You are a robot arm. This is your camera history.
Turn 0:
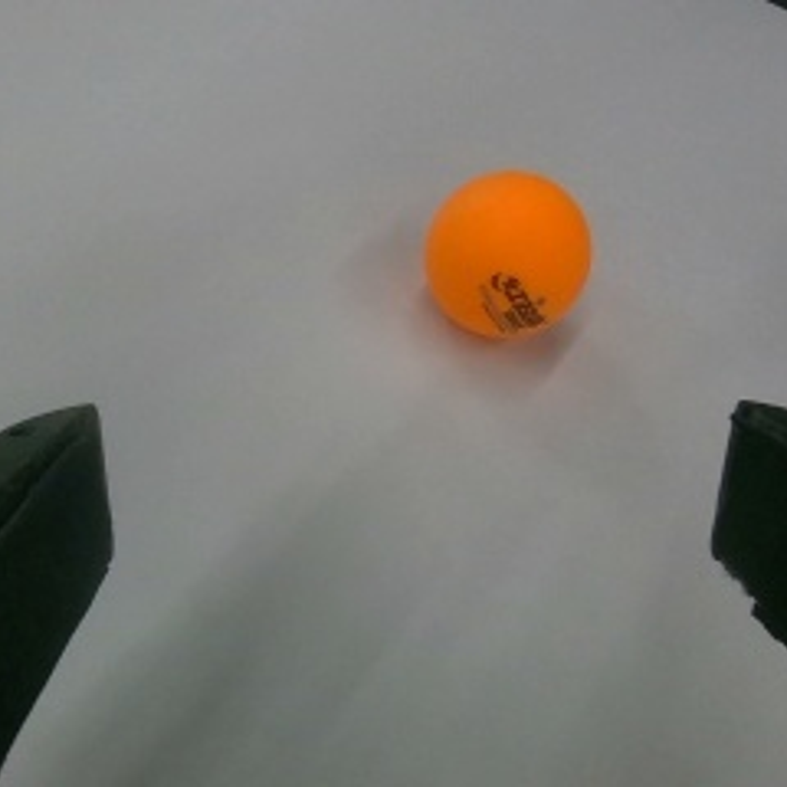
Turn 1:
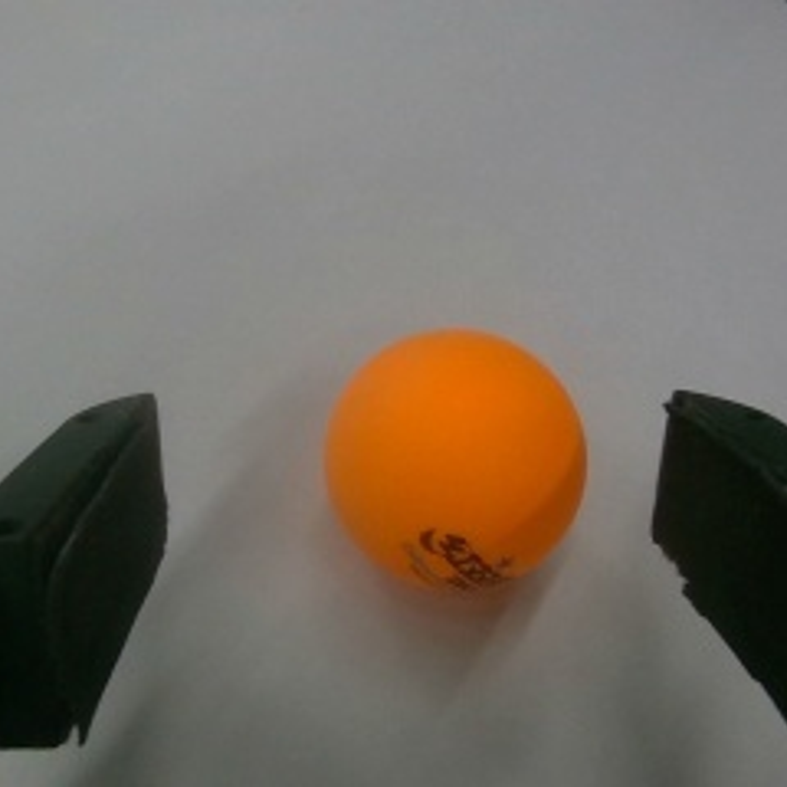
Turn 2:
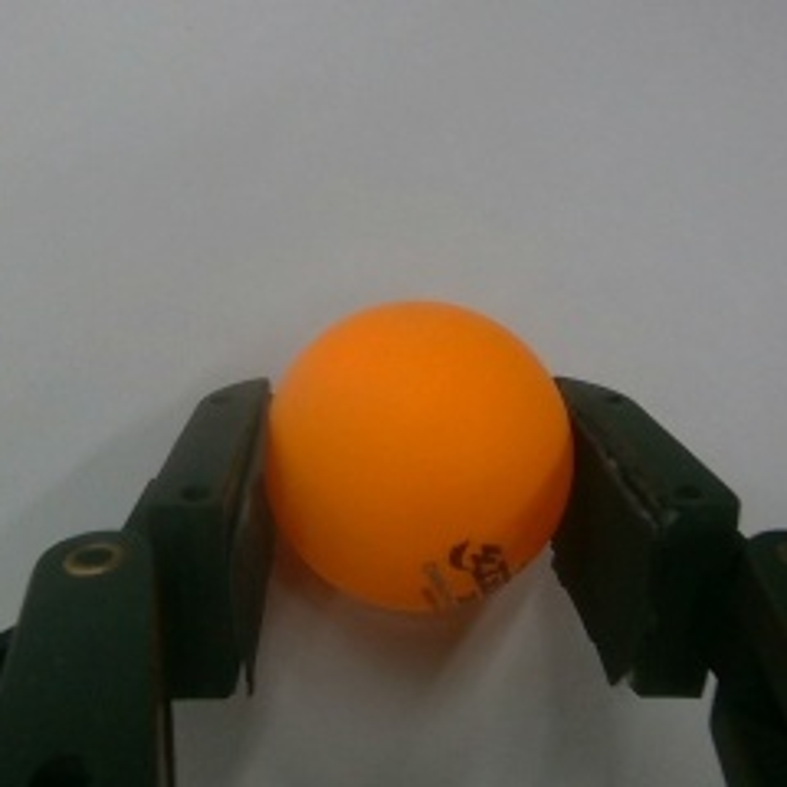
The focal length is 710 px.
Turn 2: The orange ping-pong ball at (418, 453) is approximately 33 millimeters in width.
